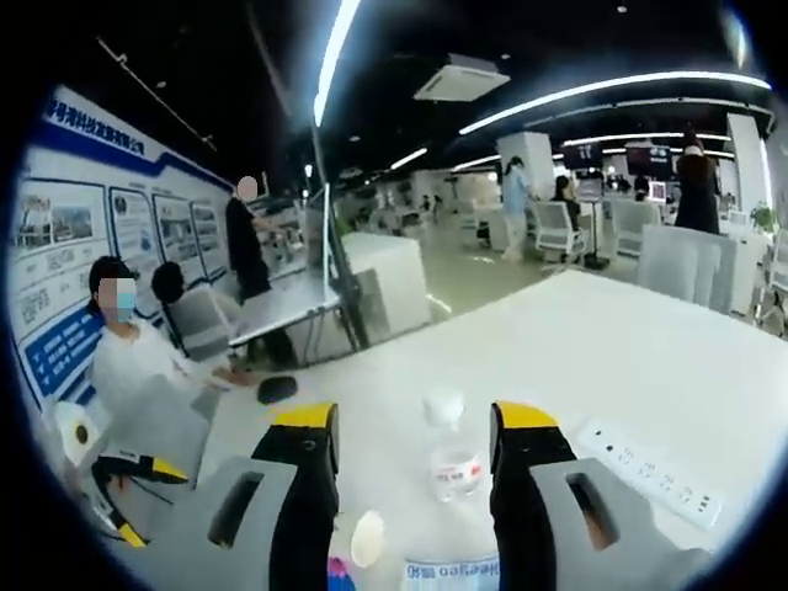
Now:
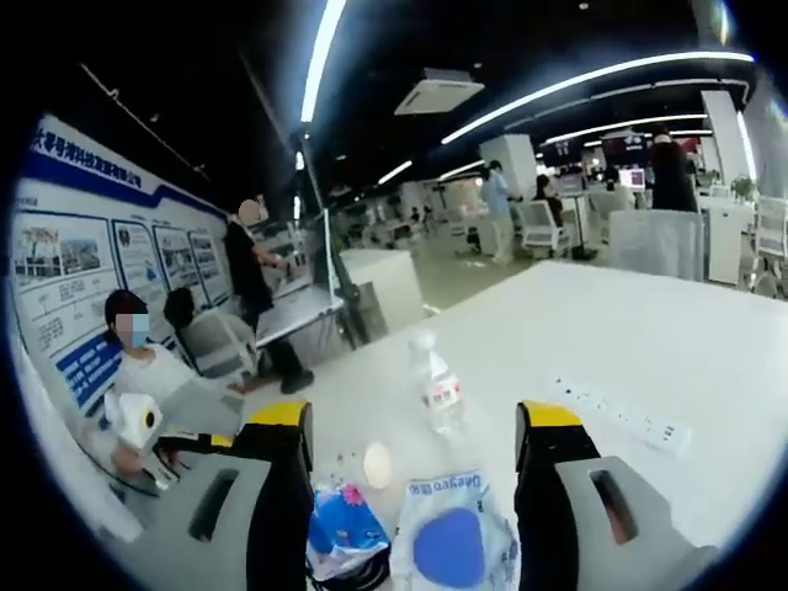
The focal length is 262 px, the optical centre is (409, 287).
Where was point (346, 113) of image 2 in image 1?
[363, 93]
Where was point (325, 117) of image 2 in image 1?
[341, 96]
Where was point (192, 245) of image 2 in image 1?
[193, 216]
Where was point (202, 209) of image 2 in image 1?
[207, 180]
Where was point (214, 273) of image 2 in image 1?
[214, 246]
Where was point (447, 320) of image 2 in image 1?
[456, 329]
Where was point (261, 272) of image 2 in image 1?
[260, 251]
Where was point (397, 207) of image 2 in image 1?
[407, 194]
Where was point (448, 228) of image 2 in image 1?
[458, 220]
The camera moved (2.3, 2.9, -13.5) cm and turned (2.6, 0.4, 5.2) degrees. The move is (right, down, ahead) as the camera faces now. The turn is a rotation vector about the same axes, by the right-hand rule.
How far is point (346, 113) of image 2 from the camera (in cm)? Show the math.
In image 1: (363, 93)
Lens distortion: too large to triangulate
Depth by eye ≈ 303.5 cm
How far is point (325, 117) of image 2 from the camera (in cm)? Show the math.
In image 1: (341, 96)
Lens distortion: too large to triangulate
Depth by eye ≈ 295.9 cm
